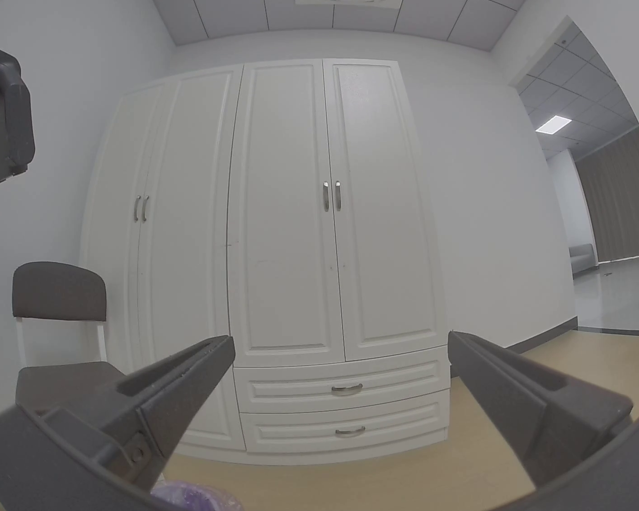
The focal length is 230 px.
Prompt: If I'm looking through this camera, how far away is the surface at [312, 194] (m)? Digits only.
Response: 0.850

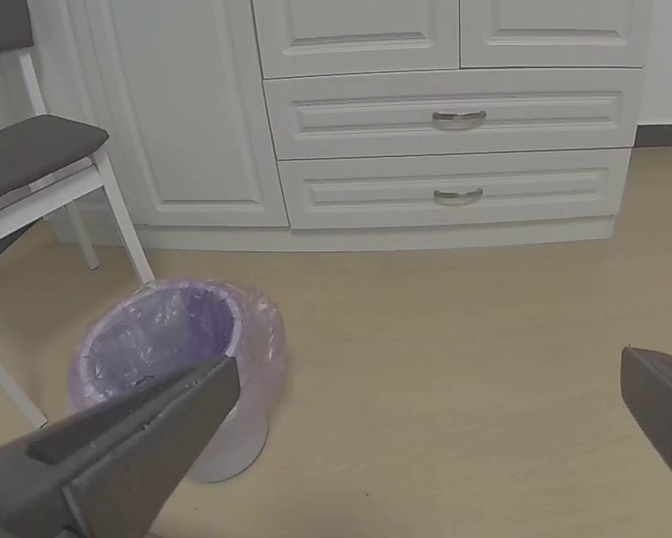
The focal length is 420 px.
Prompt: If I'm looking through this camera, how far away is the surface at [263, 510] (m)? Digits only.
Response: 0.610

